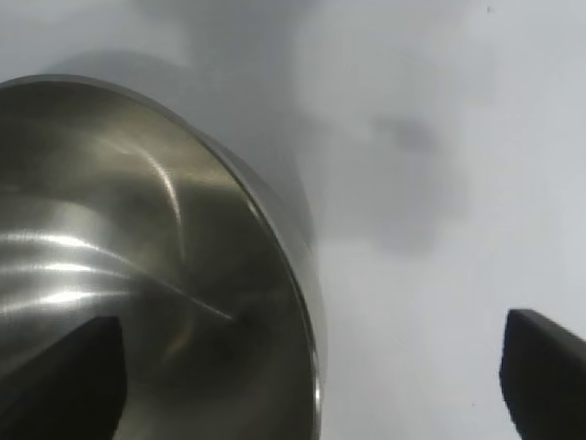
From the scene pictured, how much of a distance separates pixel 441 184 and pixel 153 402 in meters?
0.164

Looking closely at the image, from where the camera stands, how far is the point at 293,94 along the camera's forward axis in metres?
0.243

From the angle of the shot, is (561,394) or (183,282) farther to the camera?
(183,282)

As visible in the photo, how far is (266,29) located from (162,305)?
0.455 ft

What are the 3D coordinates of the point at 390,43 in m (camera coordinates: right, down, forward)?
(0.041, -0.075, 0.229)

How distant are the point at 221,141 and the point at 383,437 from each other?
15.2 cm

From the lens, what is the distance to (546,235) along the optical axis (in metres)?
0.215

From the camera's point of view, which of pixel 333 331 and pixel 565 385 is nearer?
pixel 565 385

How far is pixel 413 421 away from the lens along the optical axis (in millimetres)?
236

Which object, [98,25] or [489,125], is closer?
[489,125]

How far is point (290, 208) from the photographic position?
9.70 inches

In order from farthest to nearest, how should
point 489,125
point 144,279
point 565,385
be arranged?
point 144,279
point 489,125
point 565,385

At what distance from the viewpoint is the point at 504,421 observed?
224 mm

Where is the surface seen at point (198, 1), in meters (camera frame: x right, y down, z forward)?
(-0.044, -0.102, 0.254)

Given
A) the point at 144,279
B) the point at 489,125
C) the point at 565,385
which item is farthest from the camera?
the point at 144,279

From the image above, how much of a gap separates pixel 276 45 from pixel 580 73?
0.411ft

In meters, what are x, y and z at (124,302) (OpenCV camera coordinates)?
(-0.082, 0.040, 0.267)

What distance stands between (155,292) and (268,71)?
118 mm

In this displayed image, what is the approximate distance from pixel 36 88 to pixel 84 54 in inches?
4.01

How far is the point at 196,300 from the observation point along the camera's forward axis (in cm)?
25.9

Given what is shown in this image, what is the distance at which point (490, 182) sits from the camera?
0.722ft

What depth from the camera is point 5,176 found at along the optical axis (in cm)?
22.1

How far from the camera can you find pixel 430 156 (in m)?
0.227
